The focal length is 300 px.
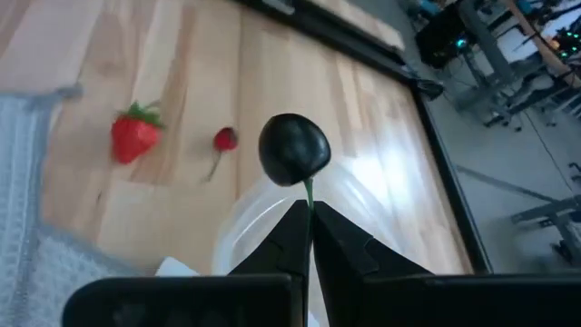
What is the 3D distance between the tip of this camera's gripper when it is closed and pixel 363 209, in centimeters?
24.8

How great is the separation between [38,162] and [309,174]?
19.0 centimetres

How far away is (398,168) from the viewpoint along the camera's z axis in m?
0.421

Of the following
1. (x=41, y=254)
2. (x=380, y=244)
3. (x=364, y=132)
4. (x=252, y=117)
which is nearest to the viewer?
(x=380, y=244)

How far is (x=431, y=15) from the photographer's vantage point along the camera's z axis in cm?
351.0

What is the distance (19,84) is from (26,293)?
0.145 m

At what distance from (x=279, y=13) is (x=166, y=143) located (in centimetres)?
27.1

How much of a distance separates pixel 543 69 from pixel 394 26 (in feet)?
5.082

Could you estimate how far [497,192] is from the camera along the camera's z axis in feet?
8.937

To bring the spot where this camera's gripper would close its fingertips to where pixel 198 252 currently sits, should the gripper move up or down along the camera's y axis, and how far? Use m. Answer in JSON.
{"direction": "down", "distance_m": 0.049}

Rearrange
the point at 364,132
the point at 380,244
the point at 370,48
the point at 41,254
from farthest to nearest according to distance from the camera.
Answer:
1. the point at 370,48
2. the point at 364,132
3. the point at 41,254
4. the point at 380,244

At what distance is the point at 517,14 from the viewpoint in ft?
8.830

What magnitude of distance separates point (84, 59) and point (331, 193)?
263 millimetres

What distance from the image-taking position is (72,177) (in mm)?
202

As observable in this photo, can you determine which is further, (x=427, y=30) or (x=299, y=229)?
(x=427, y=30)

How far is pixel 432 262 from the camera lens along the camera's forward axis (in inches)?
14.42

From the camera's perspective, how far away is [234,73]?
33.4cm

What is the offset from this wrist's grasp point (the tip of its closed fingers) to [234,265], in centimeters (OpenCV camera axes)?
(-5.3, 6.2, 12.2)

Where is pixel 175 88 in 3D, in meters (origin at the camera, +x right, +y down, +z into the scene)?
(-0.108, -0.071, 0.281)

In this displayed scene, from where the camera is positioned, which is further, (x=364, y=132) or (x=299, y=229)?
(x=364, y=132)

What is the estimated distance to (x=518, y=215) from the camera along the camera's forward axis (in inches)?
107.78

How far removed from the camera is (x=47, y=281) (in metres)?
0.170

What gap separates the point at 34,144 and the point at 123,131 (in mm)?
54

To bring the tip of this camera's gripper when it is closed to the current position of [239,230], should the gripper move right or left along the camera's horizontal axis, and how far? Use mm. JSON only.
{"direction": "left", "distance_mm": 53}

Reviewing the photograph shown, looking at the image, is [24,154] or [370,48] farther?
[370,48]

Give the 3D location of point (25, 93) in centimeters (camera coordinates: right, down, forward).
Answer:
(-18.8, -5.0, 20.9)

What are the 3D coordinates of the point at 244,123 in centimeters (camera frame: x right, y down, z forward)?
(-4.6, -4.1, 30.8)
